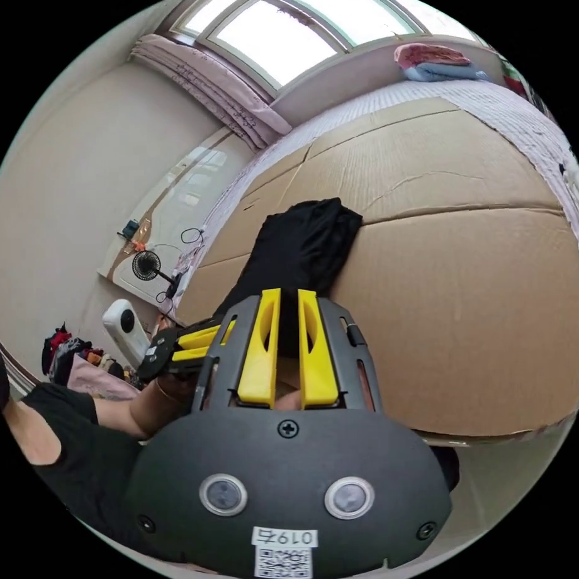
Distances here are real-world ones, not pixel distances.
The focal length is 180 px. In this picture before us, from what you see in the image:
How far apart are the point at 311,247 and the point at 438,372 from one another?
24.5 centimetres

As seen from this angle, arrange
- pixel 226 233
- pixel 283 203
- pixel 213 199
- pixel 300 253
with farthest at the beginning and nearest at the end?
pixel 213 199 > pixel 226 233 > pixel 283 203 > pixel 300 253

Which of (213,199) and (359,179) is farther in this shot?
(213,199)

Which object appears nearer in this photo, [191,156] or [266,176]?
[266,176]

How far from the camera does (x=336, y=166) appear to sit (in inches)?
17.78

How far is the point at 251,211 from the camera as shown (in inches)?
29.45

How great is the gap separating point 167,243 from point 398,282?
1.651m

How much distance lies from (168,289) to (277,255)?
111.9cm

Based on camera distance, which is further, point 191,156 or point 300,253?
point 191,156

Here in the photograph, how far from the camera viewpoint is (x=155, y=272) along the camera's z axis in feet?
3.271

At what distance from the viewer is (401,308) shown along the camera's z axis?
180 millimetres

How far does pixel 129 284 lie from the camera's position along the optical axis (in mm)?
1063

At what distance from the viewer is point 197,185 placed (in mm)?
1458

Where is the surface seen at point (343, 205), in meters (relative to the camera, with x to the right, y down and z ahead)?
(0.115, -0.177, 0.337)

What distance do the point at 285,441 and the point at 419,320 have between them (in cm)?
18.7

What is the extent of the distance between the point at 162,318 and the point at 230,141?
2.139 m

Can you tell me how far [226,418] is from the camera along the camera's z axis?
4.5cm

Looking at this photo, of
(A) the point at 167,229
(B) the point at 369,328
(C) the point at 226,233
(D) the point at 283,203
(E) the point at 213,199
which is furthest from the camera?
(E) the point at 213,199

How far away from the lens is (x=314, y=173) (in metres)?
0.522

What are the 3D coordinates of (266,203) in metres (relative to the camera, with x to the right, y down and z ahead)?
(-0.092, -0.350, 0.666)

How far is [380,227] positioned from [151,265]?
1.294 meters

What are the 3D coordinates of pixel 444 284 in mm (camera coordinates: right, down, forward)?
(176, -7, 155)

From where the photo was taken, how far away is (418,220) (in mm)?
208
